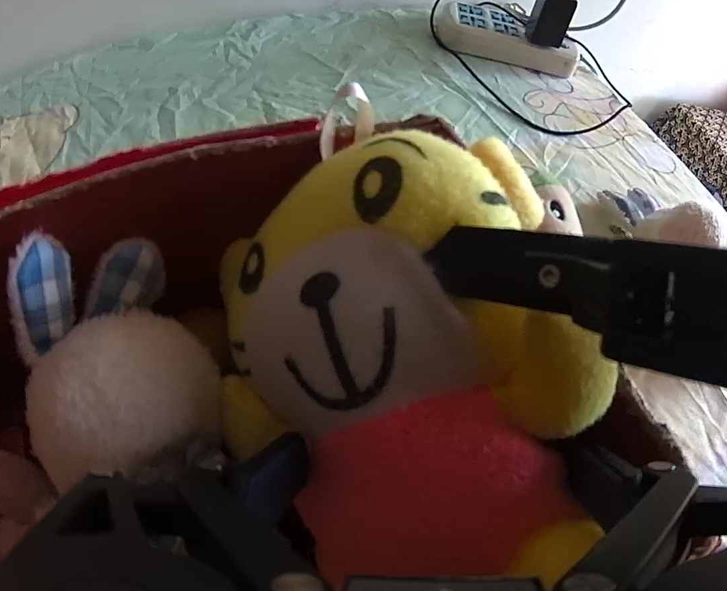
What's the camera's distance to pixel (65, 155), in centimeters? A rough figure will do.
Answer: About 35 cm.
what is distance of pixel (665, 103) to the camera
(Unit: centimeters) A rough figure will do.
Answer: About 92 cm.
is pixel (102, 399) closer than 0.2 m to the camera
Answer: Yes.
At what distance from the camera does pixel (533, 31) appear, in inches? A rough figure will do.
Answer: About 19 in.
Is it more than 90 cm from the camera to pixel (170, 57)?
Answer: No.
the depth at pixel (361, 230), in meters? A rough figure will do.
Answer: About 0.13 m.
